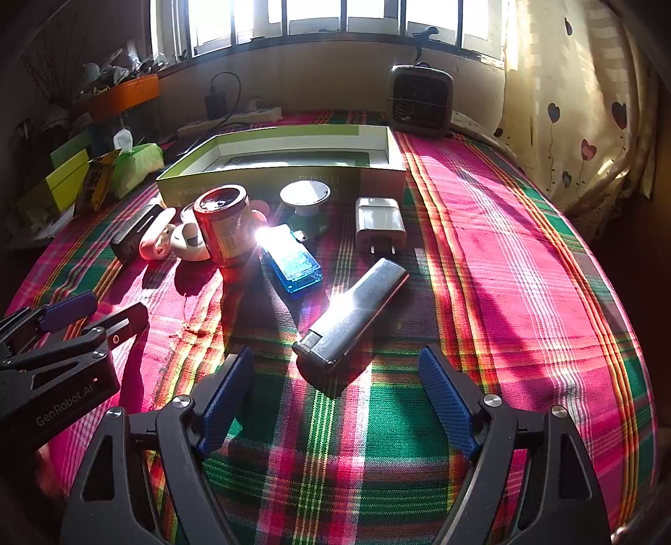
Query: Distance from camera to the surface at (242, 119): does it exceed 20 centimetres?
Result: Yes.
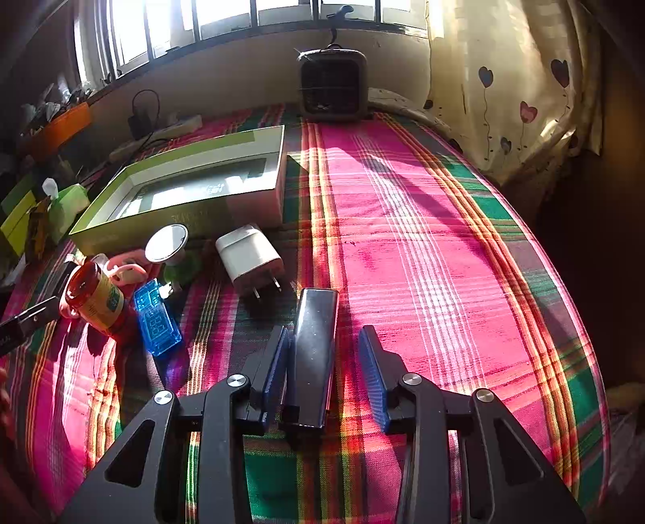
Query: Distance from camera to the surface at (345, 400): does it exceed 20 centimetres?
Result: No.
